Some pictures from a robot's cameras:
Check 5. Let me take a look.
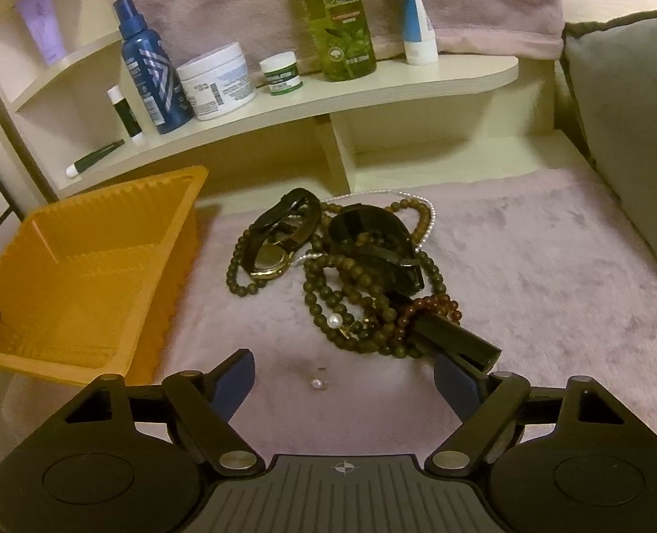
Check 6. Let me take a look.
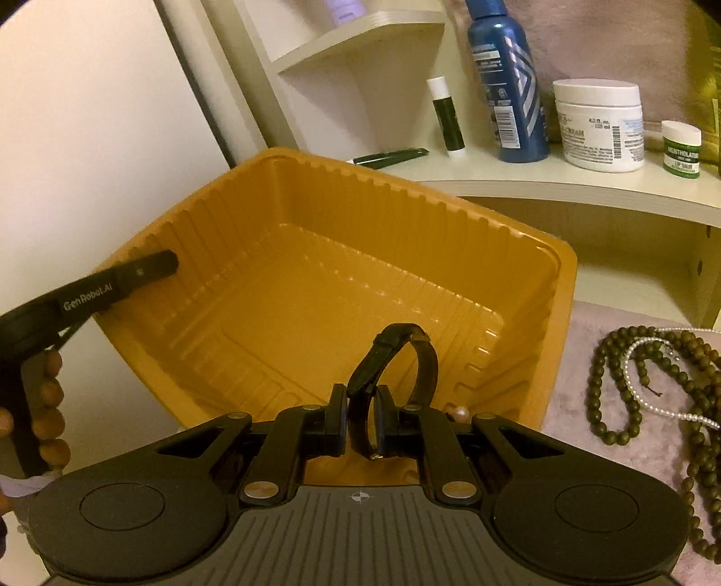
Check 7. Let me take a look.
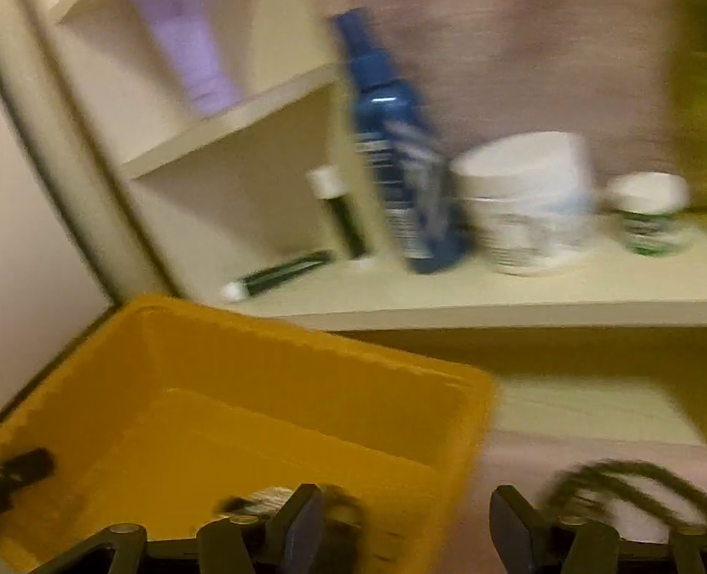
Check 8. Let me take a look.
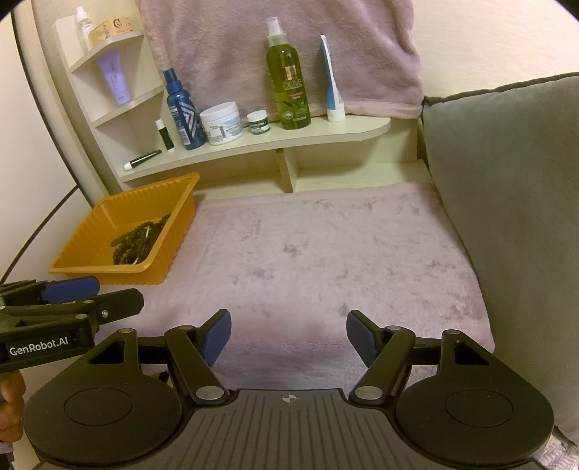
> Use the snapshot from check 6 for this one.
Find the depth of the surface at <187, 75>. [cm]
32.5
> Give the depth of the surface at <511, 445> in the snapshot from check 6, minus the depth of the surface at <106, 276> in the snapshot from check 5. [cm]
-27.2
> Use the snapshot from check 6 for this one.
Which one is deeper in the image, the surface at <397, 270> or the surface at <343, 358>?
surface at <397, 270>
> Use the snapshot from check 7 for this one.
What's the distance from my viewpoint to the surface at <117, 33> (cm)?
32.7
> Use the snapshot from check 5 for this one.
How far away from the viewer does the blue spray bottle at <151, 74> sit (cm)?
27.3
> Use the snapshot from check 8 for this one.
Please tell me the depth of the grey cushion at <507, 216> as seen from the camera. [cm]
19.8
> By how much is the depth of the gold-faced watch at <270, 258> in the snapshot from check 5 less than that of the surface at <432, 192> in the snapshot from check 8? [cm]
9.8
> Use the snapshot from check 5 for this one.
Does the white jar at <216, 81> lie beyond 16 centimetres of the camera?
Yes
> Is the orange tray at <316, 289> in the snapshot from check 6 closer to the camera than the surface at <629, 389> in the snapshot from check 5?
No
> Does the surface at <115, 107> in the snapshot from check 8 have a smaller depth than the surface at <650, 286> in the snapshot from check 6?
No
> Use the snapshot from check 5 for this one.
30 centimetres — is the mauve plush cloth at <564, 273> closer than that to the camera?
Yes
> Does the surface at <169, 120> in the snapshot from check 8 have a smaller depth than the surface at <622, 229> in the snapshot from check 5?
No
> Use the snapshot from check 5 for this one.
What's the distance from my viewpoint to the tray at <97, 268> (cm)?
34.8
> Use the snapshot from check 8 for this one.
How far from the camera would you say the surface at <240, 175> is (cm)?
51.5
